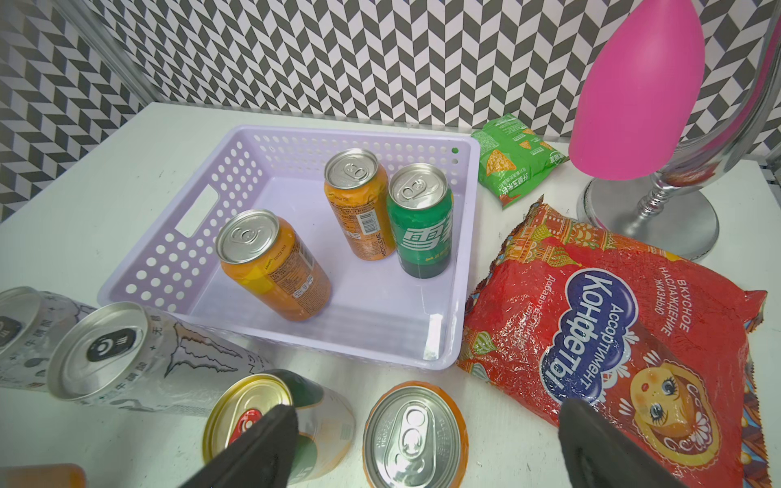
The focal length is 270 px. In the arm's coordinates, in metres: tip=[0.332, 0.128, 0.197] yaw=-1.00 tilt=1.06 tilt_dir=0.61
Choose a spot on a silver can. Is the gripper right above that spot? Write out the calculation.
Silver can: at (169, 360)
Where the gripper would land: (422, 428)
Gap right in the picture ≈ -0.161 m
Gap up in the picture ≈ 0.033 m
Picture right, in the arm's axes = (cos(yaw), sin(yaw)) = (cos(-1.00), sin(-1.00)) = (0.540, -0.841)
Picture up, in the arm's axes = (-sin(yaw), cos(yaw)) = (0.841, 0.540)
Move = gap right · picture right + gap up · picture up = -0.161 · (0.540, -0.841) + 0.033 · (0.841, 0.540) = (-0.059, 0.153) m
New position = tip + move = (0.332, 0.128) + (-0.059, 0.153) = (0.273, 0.281) m
Length of the move = √((-0.059)² + 0.153²) = 0.164 m
Lined up (within 0.02 m)? 0.164 ≥ 0.02, so no
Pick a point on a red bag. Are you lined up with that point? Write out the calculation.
Red bag: at (613, 329)
Where the gripper would land: (422, 428)
Gap right in the picture ≈ 0.168 m
Gap up in the picture ≈ 0.078 m
Picture right, in the arm's axes = (cos(yaw), sin(yaw)) = (cos(-1.00), sin(-1.00)) = (0.540, -0.841)
Picture up, in the arm's axes = (-sin(yaw), cos(yaw)) = (0.841, 0.540)
Move = gap right · picture right + gap up · picture up = 0.168 · (0.540, -0.841) + 0.078 · (0.841, 0.540) = (0.156, -0.099) m
New position = tip + move = (0.332, 0.128) + (0.156, -0.099) = (0.488, 0.029) m
Length of the move = √(0.156² + (-0.099)²) = 0.185 m
Lined up (within 0.02 m)? 0.185 ≥ 0.02, so no
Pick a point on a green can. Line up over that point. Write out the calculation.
Green can: at (423, 236)
Where the gripper would land: (422, 428)
Gap right in the picture ≈ 0.002 m
Gap up in the picture ≈ 0.150 m
Picture right, in the arm's axes = (cos(yaw), sin(yaw)) = (cos(-1.00), sin(-1.00)) = (0.540, -0.841)
Picture up, in the arm's axes = (-sin(yaw), cos(yaw)) = (0.841, 0.540)
Move = gap right · picture right + gap up · picture up = 0.002 · (0.540, -0.841) + 0.150 · (0.841, 0.540) = (0.127, 0.079) m
New position = tip + move = (0.332, 0.128) + (0.127, 0.079) = (0.459, 0.207) m
Length of the move = √(0.127² + 0.079²) = 0.150 m
Lined up before moving (within 0.02 m)? 0.150 ≥ 0.02, so no
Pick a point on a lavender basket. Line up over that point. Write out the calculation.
Lavender basket: at (295, 138)
Where the gripper would land: (422, 428)
Gap right in the picture ≈ -0.168 m
Gap up in the picture ≈ 0.314 m
Picture right, in the arm's axes = (cos(yaw), sin(yaw)) = (cos(-1.00), sin(-1.00)) = (0.540, -0.841)
Picture up, in the arm's axes = (-sin(yaw), cos(yaw)) = (0.841, 0.540)
Move = gap right · picture right + gap up · picture up = -0.168 · (0.540, -0.841) + 0.314 · (0.841, 0.540) = (0.173, 0.311) m
New position = tip + move = (0.332, 0.128) + (0.173, 0.311) = (0.505, 0.439) m
Length of the move = √(0.173² + 0.311²) = 0.356 m
Lined up before moving (within 0.02 m)? 0.356 ≥ 0.02, so no
